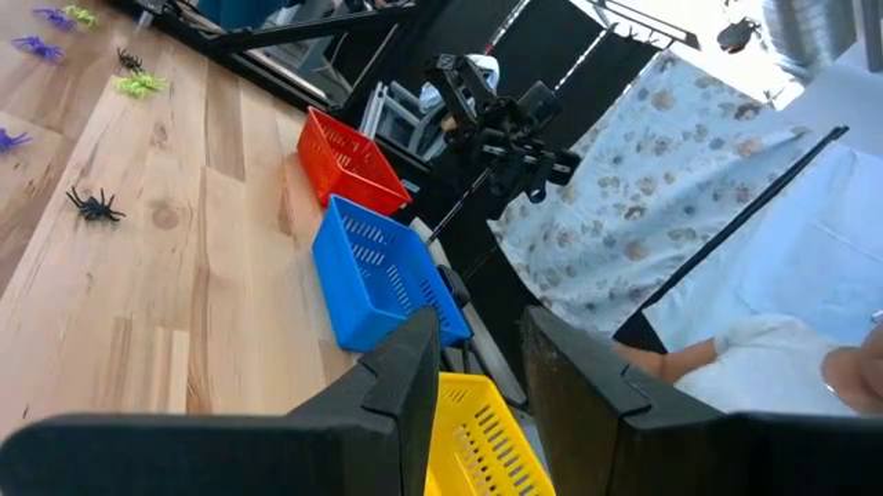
- Should someone behind the camera, looking the same way, grab the black spider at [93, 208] with their right or left hand if they want to reach across their body?
Options: right | left
- right
- Of the right or left border of the picture, which does the black spider sit away from?
Options: left | right
- right
